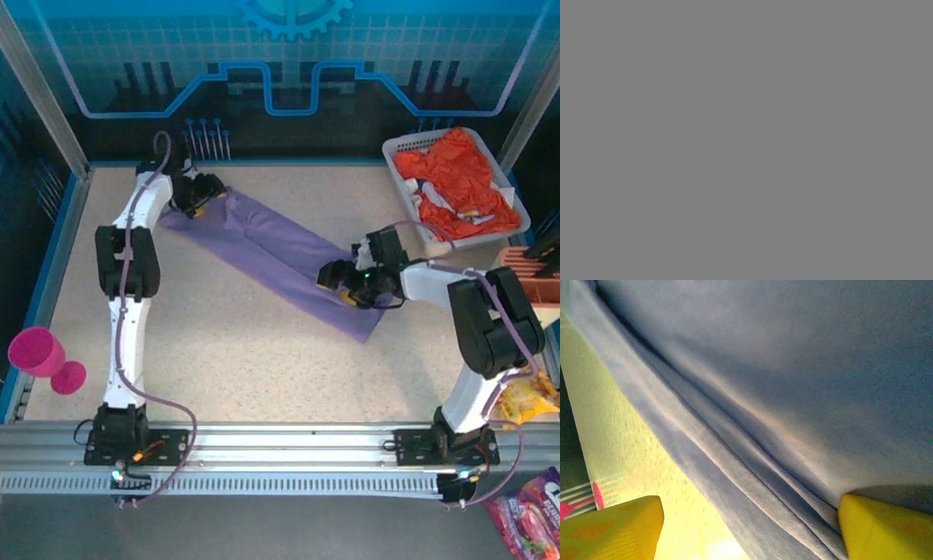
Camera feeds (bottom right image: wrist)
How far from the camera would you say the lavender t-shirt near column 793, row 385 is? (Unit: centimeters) 10.0 centimeters.
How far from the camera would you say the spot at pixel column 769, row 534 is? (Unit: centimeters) 12.6 centimeters.
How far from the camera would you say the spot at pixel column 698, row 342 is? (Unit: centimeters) 13.4 centimeters.
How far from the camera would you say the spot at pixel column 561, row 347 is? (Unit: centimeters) 48.2 centimeters.
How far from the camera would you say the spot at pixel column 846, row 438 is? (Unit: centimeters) 8.9 centimeters.
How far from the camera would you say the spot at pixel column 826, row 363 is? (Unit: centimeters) 8.8 centimeters.
